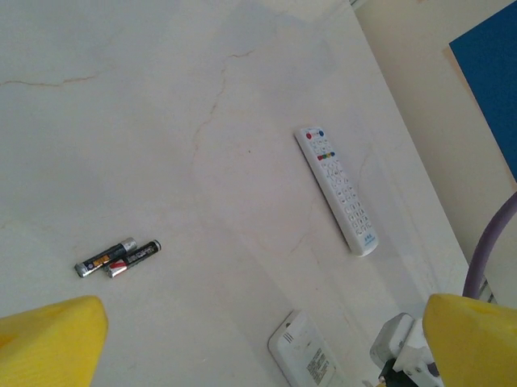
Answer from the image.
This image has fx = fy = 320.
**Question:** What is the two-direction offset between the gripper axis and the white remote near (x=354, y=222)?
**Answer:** right by 4.6 inches, then down by 5.3 inches

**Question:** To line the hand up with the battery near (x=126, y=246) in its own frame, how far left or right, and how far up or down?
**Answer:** left by 4.0 inches, then down by 2.6 inches

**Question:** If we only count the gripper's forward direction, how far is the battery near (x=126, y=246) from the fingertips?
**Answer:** about 4.9 inches

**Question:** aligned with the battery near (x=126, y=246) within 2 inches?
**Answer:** no

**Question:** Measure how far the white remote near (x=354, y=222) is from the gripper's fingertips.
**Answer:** about 13.1 inches

